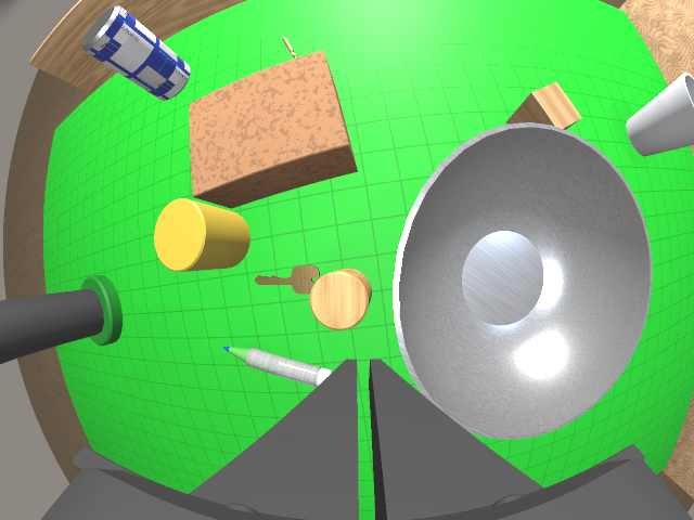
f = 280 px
Query: How far apart are the key @ [296, 280] and the box @ [269, 133] in real space, point to point in millimetres? Just the number.
Result: 114
Query: Checking: how far is the cylinder @ [341, 299] from the block @ [547, 108] in millimetres? Just the number.
Result: 200
Query: Distance between the bowl @ [522, 281] and the marker @ [281, 365] please
Report lengths in millimetres. Just the number.
Result: 207
Query: Please report the distance between the lens and the cylinder @ [341, 299]. Report lengths in millimetres. Just the number.
Result: 168
Query: Which is closer: the box @ [269, 133], the key @ [296, 280]?
Result: box
